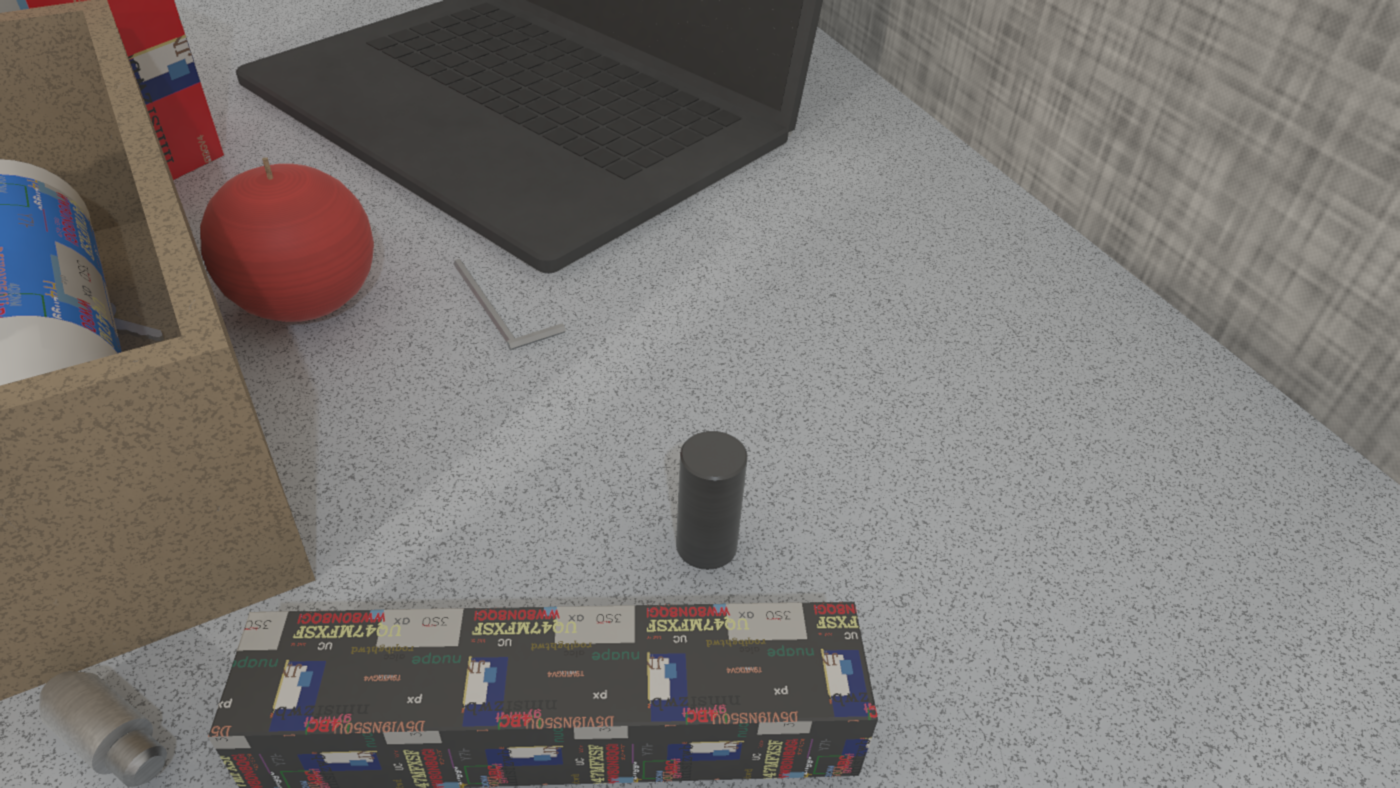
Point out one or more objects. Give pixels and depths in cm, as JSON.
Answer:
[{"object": "hex key", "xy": [498, 319], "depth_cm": 49.6}, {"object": "plug", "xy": [101, 727], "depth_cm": 31.2}]

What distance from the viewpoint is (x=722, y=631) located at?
326 millimetres

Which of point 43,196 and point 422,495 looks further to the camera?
point 43,196

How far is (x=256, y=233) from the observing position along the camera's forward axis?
44.3cm

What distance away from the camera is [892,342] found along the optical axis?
50.4 centimetres

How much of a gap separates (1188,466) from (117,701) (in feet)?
1.45

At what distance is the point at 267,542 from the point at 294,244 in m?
0.15

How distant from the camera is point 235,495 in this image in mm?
336

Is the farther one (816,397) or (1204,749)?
(816,397)

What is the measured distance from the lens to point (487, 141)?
2.009 feet

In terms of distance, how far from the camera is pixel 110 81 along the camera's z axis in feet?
1.38

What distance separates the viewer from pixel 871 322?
516 mm

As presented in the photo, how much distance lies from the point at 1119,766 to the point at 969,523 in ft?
0.37

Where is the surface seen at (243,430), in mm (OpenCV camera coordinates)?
(-150, 12, 321)

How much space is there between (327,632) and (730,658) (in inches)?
5.21

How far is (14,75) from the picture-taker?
1.557ft

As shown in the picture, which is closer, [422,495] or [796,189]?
[422,495]

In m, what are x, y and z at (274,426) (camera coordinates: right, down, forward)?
(-0.193, 0.015, 0.440)
